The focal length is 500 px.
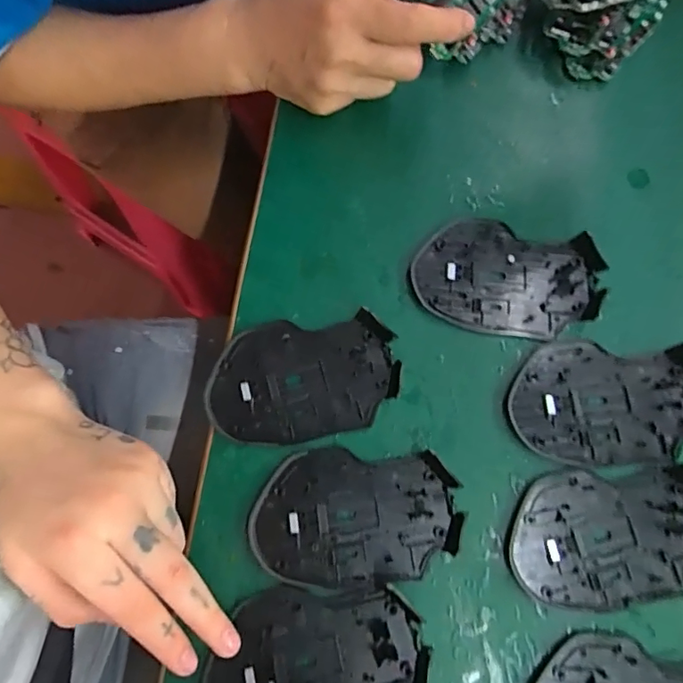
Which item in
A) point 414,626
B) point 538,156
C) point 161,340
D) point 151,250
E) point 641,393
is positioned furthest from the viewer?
point 151,250

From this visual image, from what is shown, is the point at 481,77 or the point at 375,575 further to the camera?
the point at 481,77

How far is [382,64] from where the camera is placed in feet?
1.014

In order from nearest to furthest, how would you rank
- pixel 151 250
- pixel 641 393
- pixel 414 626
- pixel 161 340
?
pixel 414 626, pixel 641 393, pixel 161 340, pixel 151 250

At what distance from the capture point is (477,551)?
0.283m

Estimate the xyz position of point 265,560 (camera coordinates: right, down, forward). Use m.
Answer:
(-0.042, 0.122, 0.276)

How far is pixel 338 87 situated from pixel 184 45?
0.367 ft

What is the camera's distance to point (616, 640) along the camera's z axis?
0.268 meters

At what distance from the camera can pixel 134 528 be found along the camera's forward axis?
0.240 meters

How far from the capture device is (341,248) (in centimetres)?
32.6

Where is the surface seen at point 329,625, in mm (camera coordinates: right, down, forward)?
(-7, 154, 270)

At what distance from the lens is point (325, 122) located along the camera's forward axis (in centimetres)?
34.4

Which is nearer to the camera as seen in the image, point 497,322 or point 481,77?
point 497,322

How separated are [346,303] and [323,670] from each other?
0.206 metres

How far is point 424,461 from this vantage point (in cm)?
29.1

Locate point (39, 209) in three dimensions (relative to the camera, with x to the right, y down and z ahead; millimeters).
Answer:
(-706, -310, 1163)

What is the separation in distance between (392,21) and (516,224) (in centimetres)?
14.5

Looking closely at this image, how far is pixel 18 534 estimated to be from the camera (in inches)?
9.29

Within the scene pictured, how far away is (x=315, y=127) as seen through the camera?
0.345m

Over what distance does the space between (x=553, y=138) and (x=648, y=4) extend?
12.8 centimetres

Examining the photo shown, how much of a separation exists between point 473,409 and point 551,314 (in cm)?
7.9

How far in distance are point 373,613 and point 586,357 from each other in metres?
0.197

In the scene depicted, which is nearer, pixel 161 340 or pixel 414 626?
pixel 414 626
